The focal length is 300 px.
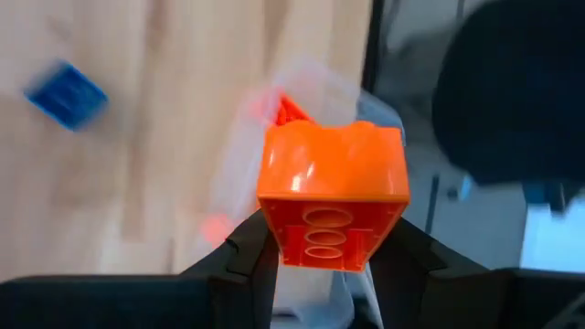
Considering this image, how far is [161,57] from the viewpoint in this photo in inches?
9.17

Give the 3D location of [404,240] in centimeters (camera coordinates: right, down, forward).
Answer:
(2.8, 1.9, 7.5)

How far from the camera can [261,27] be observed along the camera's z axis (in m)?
0.276

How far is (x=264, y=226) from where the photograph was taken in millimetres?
85

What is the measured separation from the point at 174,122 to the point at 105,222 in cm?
9.4

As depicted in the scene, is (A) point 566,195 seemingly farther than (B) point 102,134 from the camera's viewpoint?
Yes

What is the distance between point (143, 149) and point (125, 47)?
0.077 meters

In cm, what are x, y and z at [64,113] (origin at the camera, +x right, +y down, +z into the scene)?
(-15.0, -3.5, 19.1)

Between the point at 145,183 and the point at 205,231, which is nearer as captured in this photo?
the point at 145,183

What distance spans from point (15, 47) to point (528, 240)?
306.1 cm

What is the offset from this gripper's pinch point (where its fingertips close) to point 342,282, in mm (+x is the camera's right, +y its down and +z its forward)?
(47, 120, 245)

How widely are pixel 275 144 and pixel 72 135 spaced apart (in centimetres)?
21.1

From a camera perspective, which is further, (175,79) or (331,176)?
(175,79)

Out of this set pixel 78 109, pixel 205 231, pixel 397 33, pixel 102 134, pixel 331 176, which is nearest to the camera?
pixel 331 176

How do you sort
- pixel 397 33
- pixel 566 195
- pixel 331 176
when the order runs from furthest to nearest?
pixel 566 195 > pixel 397 33 > pixel 331 176

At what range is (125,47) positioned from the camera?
0.720 feet

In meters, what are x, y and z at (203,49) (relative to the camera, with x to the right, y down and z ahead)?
(-0.077, -0.099, 0.250)

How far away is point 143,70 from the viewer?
0.227 m

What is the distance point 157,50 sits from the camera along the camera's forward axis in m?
0.231

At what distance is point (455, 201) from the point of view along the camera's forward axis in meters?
1.786

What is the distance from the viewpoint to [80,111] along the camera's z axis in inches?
7.69

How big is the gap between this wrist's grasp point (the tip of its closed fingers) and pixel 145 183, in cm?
18.2

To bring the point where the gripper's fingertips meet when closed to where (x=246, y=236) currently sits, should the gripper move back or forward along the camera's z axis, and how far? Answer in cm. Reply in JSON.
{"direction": "back", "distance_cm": 3.2}

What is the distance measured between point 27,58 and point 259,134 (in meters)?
0.174

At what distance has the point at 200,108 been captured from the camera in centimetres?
25.4

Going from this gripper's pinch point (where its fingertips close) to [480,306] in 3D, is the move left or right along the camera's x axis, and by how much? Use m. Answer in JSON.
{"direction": "right", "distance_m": 0.019}

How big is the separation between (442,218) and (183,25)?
5.991ft
